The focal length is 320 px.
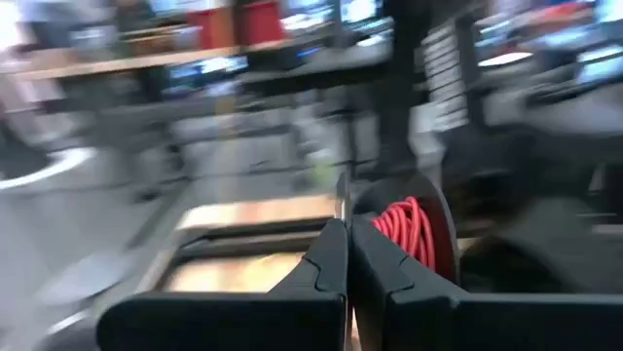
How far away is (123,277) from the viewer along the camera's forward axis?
162.3cm

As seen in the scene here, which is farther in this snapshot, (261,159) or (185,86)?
(261,159)

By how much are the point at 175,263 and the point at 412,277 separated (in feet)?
1.768

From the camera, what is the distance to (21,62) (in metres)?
1.989

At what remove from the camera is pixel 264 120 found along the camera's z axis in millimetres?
2215

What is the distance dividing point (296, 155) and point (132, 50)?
1283 millimetres

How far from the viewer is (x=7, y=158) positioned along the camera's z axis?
1291 millimetres

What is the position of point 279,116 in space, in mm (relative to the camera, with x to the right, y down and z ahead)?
(-236, -429, 2181)

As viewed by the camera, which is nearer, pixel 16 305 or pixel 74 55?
pixel 16 305

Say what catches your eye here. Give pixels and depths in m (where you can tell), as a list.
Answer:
- black reel (427, 211): 0.120 m
- thin red cord (401, 226)

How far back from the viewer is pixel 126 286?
5.161 feet

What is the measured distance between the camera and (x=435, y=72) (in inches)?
12.40

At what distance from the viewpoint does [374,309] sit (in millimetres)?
67

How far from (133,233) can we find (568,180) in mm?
2255

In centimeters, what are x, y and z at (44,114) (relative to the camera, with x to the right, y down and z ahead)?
(-236.3, -56.2, 273.0)

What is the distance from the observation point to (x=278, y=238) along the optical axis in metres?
0.550

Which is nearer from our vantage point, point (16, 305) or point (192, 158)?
point (16, 305)

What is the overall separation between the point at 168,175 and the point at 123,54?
3.376ft
